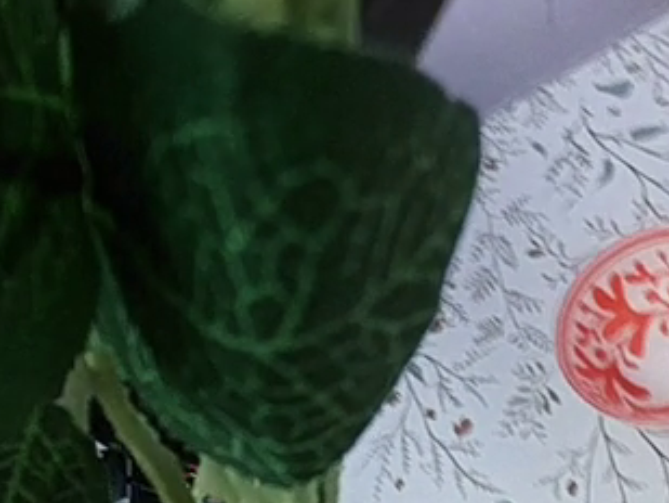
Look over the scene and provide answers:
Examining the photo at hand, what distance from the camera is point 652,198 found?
448 mm

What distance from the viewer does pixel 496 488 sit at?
38.2 cm

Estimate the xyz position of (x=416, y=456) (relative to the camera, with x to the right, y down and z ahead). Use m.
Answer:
(0.049, 0.120, 0.423)

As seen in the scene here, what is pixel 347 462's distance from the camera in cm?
44.3

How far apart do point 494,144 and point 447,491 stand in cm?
28.1

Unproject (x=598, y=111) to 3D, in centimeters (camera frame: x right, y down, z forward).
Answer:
(20.0, -10.2, 52.5)

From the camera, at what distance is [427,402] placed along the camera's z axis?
17.50 inches

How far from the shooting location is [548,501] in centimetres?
36.1

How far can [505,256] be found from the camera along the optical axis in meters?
0.49

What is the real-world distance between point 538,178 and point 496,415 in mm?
186

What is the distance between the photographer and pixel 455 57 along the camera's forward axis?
0.63 meters

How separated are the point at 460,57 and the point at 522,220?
19.8 centimetres

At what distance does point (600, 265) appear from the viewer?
37.8cm

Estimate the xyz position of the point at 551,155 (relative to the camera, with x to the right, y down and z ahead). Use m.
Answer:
(0.159, -0.069, 0.524)

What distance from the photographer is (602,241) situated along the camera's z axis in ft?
1.48
